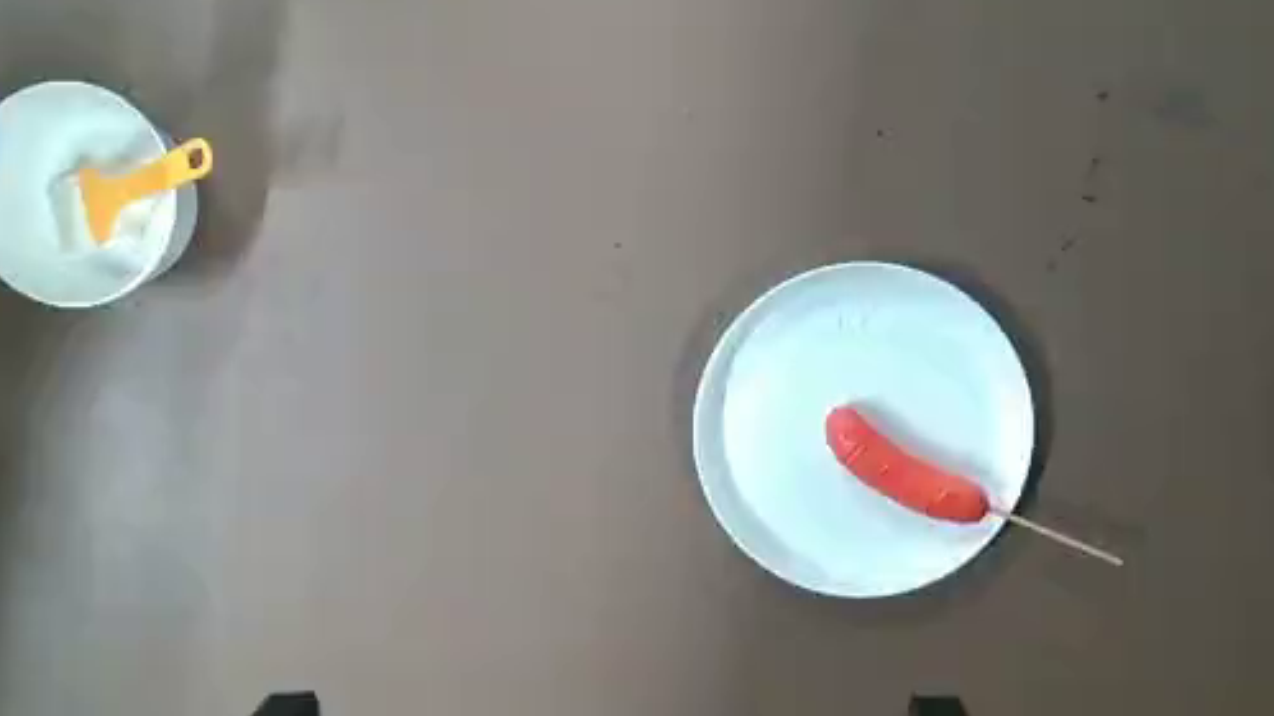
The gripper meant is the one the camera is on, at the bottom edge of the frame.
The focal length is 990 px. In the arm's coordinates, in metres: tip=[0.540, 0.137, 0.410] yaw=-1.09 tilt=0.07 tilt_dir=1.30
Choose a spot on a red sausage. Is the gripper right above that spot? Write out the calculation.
Red sausage: at (942, 494)
Going straight down, the gripper lands at: (701, 409)
Error right in the image: about 0.128 m
Error up in the image: about -0.043 m
Image right, in the arm's axes = (cos(yaw), sin(yaw)) = (cos(-1.09), sin(-1.09)) = (0.462, -0.887)
Image up, in the arm's axes = (-sin(yaw), cos(yaw)) = (0.887, 0.462)
Move = error right * image right + error up * image up = 0.128 * (0.462, -0.887) + (-0.043) * (0.887, 0.462) = (0.021, -0.133) m
Target = tip + move = (0.540, 0.137) + (0.021, -0.133) = (0.561, 0.004) m
Distance to move = sqrt(0.021^2 + (-0.133)^2) = 0.135 m
Lined up (within 0.02 m)? 0.135 >= 0.02, so no
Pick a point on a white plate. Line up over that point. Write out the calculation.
White plate: at (886, 338)
Going straight down, the gripper lands at: (701, 409)
Error right in the image: about 0.101 m
Error up in the image: about 0.039 m
Image right, in the arm's axes = (cos(yaw), sin(yaw)) = (cos(-1.09), sin(-1.09)) = (0.462, -0.887)
Image up, in the arm's axes = (-sin(yaw), cos(yaw)) = (0.887, 0.462)
Move = error right * image right + error up * image up = 0.101 * (0.462, -0.887) + 0.039 * (0.887, 0.462) = (0.081, -0.072) m
Target = tip + move = (0.540, 0.137) + (0.081, -0.072) = (0.621, 0.065) m
Distance to move = sqrt(0.081^2 + (-0.072)^2) = 0.108 m
Lined up before moving (within 0.02 m)? 0.108 >= 0.02, so no
